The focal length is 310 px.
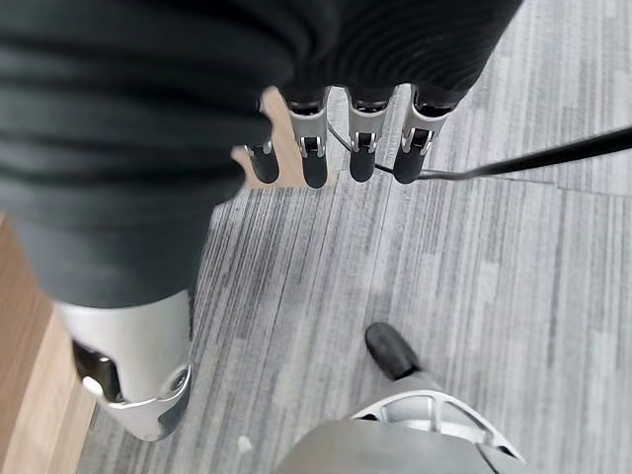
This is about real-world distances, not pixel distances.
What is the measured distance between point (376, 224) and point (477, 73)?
1.948 ft

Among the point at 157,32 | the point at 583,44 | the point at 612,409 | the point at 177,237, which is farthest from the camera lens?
the point at 583,44

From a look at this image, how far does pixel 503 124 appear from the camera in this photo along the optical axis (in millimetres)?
668

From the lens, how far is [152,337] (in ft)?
0.227

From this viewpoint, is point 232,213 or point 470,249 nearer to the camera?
point 470,249

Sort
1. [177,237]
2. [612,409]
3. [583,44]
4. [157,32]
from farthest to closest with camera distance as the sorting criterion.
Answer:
[583,44] > [612,409] > [177,237] > [157,32]

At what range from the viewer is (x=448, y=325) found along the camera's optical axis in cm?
60.3

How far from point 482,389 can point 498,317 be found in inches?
5.34

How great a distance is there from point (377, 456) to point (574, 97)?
2.803ft

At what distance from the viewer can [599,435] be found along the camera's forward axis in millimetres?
521

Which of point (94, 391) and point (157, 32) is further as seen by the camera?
point (94, 391)

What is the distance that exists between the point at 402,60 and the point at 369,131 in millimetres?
79

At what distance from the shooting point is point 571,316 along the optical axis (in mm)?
573

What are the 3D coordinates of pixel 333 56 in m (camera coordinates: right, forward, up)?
(0.007, 0.070, 0.044)

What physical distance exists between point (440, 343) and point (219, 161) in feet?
2.093

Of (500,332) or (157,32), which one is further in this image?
(500,332)

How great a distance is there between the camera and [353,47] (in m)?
0.068

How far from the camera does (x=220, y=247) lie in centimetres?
72.6

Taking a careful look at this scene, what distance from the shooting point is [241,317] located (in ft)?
2.226

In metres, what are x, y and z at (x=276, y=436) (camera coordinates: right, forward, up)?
(-0.047, 0.609, -0.360)

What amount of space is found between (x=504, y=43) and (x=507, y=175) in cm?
32.3

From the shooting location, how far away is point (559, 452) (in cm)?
52.5

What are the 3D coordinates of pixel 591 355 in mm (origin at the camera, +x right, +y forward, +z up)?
(520, 553, -184)
